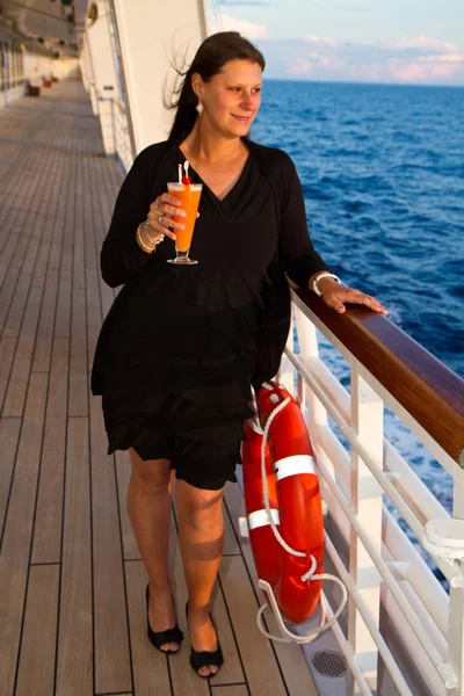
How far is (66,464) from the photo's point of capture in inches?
84.6

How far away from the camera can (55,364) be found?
2.95 metres

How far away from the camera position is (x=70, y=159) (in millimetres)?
9797

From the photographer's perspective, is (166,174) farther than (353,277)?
No

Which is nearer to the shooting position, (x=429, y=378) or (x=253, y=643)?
(x=429, y=378)

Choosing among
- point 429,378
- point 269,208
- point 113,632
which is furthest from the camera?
point 113,632

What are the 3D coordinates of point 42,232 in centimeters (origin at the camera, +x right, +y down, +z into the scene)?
(-132, -80, 556)

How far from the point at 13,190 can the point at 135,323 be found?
6.69 m

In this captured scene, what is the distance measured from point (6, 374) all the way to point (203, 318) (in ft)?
5.97

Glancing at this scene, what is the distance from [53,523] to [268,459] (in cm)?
72

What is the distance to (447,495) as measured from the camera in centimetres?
558

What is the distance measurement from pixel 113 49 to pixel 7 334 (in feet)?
27.9

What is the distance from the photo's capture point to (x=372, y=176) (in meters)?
29.5

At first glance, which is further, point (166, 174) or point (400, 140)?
point (400, 140)

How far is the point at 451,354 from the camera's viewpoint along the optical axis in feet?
38.9

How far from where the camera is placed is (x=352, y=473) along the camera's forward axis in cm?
116

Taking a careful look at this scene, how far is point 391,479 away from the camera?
112 cm

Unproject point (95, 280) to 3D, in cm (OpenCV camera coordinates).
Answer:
(-72, -36, 420)

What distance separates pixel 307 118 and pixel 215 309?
49.1 metres

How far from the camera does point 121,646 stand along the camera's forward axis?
143 cm

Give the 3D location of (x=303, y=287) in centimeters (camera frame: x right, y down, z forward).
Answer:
(12, -10, 130)

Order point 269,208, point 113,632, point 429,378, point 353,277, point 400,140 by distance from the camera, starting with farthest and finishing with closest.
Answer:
point 400,140 → point 353,277 → point 113,632 → point 269,208 → point 429,378

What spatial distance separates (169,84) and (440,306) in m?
11.7
